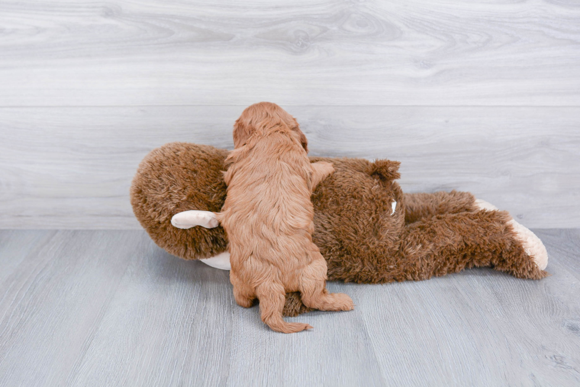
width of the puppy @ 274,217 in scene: 12 cm.
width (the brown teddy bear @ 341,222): 22 cm.
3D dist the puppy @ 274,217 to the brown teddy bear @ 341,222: 12 cm.
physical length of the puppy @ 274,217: 29 cm.
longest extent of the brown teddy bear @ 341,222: 59 cm.
